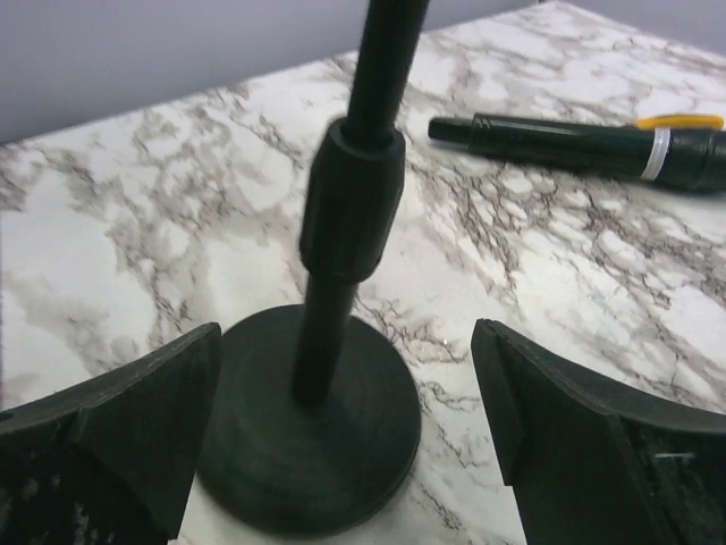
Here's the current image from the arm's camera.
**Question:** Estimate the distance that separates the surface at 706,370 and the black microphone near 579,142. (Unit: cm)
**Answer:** approximately 18.1 centimeters

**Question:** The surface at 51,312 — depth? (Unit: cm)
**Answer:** approximately 27.3 centimeters

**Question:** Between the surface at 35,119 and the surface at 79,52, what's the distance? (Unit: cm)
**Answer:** approximately 8.5 centimeters

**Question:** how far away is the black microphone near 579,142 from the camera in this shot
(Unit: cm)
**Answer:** approximately 33.1 centimeters

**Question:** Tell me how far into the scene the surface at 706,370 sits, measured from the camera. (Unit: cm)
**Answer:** approximately 23.3 centimeters

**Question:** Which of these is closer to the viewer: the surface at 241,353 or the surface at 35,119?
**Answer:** the surface at 241,353

